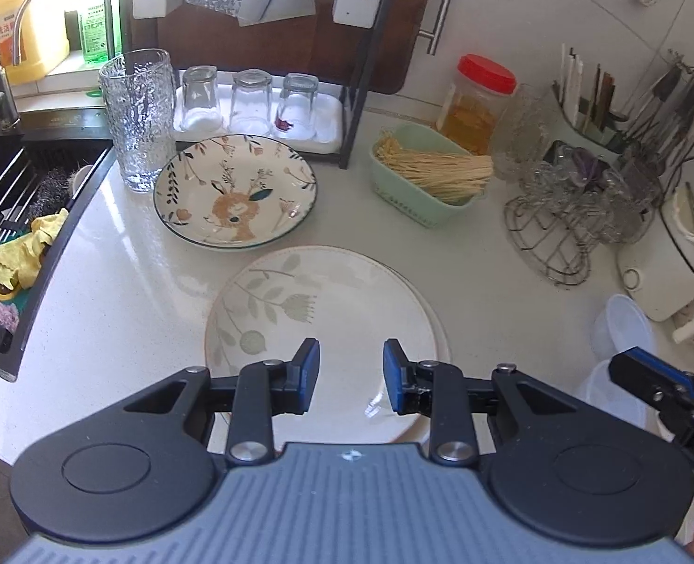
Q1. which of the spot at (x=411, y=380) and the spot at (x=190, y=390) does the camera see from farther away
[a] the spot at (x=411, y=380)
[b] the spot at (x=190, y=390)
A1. a

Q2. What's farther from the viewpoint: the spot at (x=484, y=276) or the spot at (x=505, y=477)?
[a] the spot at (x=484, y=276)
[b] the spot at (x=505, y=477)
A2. a

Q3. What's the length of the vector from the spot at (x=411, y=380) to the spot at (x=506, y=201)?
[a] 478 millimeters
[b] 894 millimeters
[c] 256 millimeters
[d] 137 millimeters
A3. a

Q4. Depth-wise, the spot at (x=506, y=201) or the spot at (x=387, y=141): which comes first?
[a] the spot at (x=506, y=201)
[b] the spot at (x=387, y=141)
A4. b

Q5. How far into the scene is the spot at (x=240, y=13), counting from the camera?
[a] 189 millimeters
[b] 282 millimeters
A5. b

